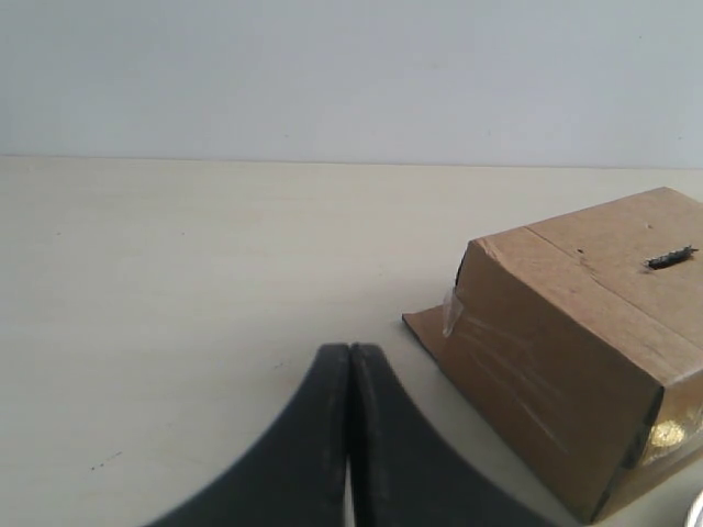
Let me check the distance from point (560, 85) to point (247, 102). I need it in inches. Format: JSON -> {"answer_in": 14.8}
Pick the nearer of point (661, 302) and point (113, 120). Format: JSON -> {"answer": "point (661, 302)"}
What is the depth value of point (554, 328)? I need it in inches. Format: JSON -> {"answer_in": 11.1}
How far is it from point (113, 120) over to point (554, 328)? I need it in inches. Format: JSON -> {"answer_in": 22.1}
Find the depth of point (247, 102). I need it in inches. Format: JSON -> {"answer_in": 25.3}
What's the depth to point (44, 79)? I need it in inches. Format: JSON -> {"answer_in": 24.1}
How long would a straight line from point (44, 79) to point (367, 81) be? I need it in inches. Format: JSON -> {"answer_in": 14.3}
